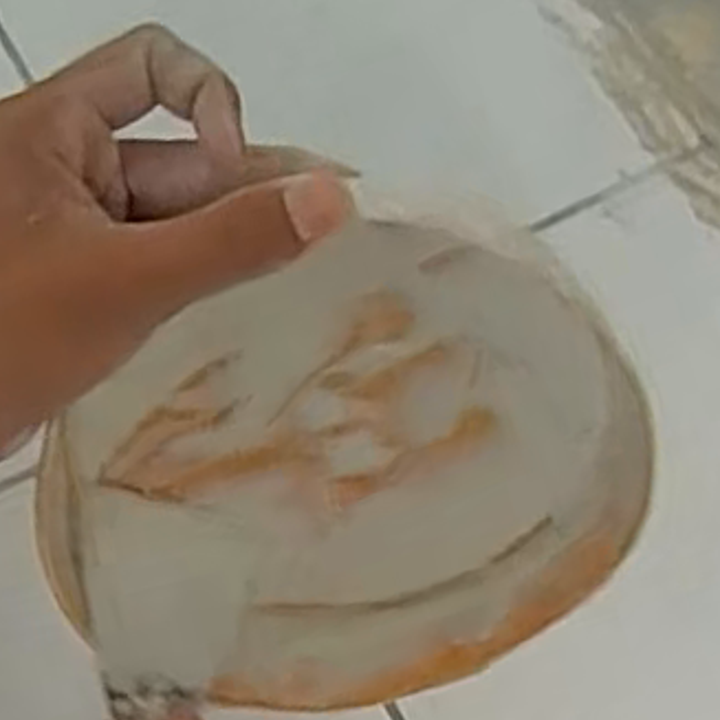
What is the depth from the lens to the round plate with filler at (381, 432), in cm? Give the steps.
Edge pixels: (38, 462), (653, 462)
Physical span parallel to the image plane ≈ 20.9 cm
Apparent span = 653 − 38 = 615 px
Focal length ≈ 1280 px
Depth = focal length × physical span / apparent span = 1280 × 20.9 / 615 = 43.5 cm
